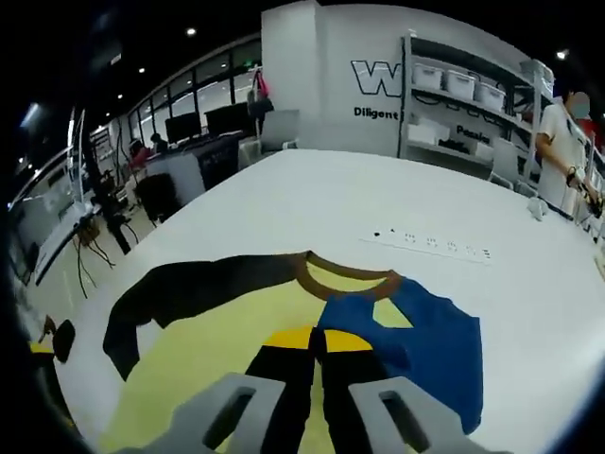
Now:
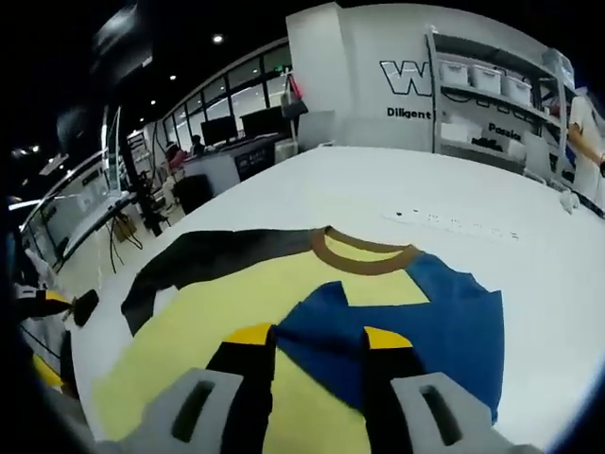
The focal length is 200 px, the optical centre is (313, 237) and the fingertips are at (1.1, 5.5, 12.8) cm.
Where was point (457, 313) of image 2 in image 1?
[439, 339]
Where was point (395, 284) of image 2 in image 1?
[380, 312]
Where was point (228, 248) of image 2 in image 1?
[207, 280]
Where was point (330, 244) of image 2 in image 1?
[313, 272]
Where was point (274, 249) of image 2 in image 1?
[257, 279]
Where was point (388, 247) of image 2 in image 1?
[370, 273]
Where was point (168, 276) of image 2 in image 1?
[147, 311]
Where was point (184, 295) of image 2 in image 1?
[169, 334]
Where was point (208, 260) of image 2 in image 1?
[188, 294]
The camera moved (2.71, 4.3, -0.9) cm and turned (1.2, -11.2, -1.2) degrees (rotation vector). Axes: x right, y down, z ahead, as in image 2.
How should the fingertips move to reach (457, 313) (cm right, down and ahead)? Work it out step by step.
Match in image 1: (439, 339)
Lens distortion: too large to triangulate
Estimated depth ≈ 14.5 cm
Right of the camera ≈ 13.7 cm
Down from the camera ≈ 7.3 cm
Offset = (right, down, depth) − fingertips = (13.7, 7.3, 14.5) − (1.1, 5.5, 12.8) = (12.6, 1.8, 1.7) cm
Would the fingertips close on that exact spot? no
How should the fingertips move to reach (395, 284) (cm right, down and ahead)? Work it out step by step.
Match in image 1: (380, 312)
Lens distortion: too large to triangulate
Estimated depth ≈ 19.2 cm
Right of the camera ≈ 8.5 cm
Down from the camera ≈ 4.9 cm
Offset = (right, down, depth) − fingertips = (8.5, 4.9, 19.2) − (1.1, 5.5, 12.8) = (7.4, -0.6, 6.4) cm
Would the fingertips close on that exact spot? no
